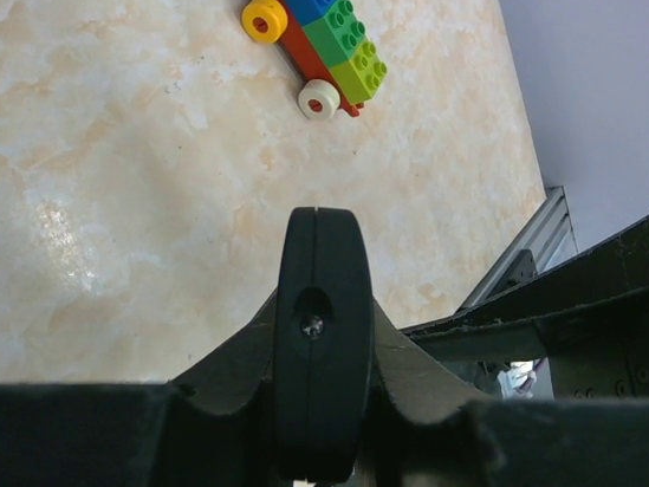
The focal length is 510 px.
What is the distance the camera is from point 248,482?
0.073 meters

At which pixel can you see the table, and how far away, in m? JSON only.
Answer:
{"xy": [56, 227], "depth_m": 0.229}

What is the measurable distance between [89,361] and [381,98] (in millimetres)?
314

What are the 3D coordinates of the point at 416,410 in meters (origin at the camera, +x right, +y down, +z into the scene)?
(0.012, 0.021, 0.064)

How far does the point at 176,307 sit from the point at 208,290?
22 mm

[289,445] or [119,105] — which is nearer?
[289,445]

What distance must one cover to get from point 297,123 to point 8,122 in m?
0.185

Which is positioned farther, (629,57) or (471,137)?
(629,57)

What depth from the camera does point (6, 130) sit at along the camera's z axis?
0.216m

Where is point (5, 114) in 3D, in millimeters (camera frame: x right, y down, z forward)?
(-137, -56, 216)

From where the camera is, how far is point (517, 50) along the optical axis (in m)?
0.753

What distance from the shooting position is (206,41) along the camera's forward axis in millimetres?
301

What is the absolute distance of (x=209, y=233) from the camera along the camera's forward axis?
0.958 ft

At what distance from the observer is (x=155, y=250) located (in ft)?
0.869

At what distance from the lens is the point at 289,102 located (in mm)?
351

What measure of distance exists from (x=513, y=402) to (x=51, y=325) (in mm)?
229

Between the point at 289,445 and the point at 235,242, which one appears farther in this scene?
the point at 235,242

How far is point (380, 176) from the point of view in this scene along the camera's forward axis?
428 mm
